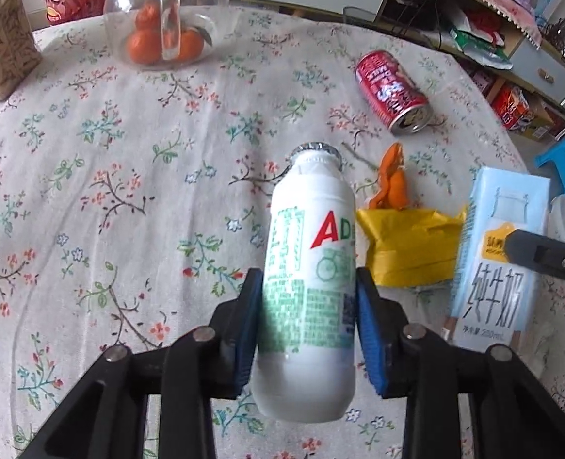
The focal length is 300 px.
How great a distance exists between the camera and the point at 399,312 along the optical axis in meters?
0.090

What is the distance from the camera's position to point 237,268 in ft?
0.592

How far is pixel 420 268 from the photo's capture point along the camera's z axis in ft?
0.603

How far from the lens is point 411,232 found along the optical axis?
0.639 ft

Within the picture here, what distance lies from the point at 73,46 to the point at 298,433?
0.444 meters

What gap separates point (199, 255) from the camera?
17.9 cm

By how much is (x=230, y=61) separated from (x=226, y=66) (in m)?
0.011

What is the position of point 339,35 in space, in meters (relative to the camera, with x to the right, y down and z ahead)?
(0.074, -0.261, 0.337)

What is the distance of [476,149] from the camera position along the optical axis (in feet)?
0.945

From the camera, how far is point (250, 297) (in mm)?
100

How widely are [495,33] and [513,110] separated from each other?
34.2 centimetres

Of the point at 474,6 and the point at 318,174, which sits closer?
the point at 318,174

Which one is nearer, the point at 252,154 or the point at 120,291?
the point at 120,291

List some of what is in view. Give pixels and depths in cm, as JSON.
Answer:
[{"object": "white bottle", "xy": [306, 286], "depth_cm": 9.9}, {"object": "blue milk carton", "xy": [498, 256], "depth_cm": 12.9}]

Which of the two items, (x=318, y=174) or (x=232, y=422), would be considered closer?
(x=318, y=174)

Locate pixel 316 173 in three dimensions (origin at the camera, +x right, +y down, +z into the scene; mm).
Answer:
(13, -22, 114)

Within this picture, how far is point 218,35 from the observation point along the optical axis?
0.280m

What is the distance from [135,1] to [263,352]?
0.907ft
